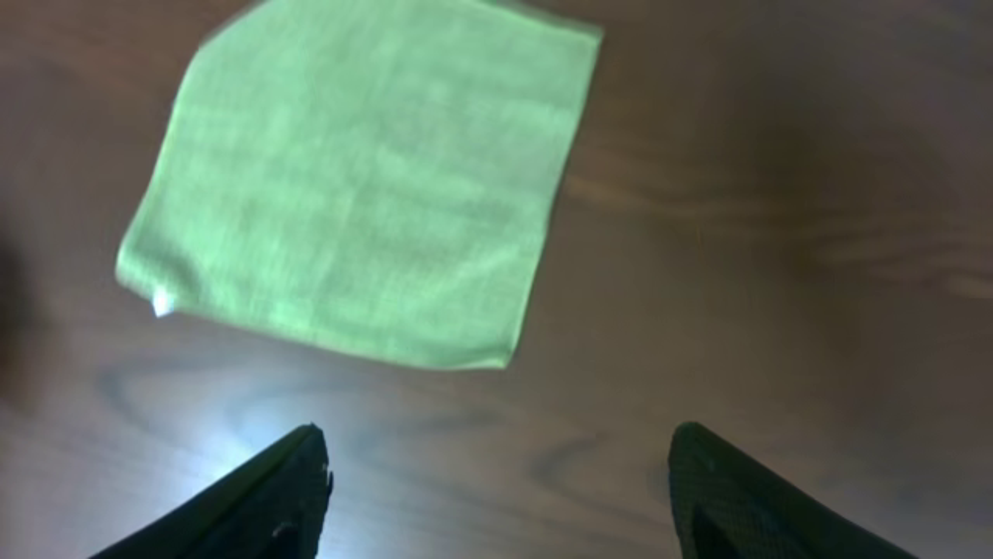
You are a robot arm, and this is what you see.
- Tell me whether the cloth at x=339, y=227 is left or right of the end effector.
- Left
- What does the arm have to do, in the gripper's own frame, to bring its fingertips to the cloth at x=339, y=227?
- 12.0 cm left, 5.5 cm down and 29.6 cm forward
